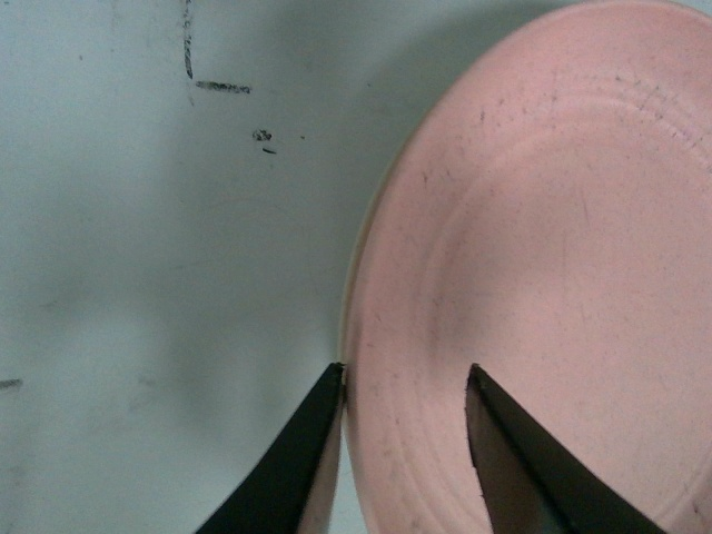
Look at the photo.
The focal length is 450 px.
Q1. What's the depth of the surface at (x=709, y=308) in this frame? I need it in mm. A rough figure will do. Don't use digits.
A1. one hundred seventy-four millimetres

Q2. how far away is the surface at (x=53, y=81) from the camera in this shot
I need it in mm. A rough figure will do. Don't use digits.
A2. one hundred thirty-one millimetres

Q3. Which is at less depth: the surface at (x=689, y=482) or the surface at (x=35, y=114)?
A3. the surface at (x=35, y=114)

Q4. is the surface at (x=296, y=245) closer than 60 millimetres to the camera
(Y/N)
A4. N

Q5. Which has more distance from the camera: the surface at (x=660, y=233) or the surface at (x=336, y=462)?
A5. the surface at (x=660, y=233)

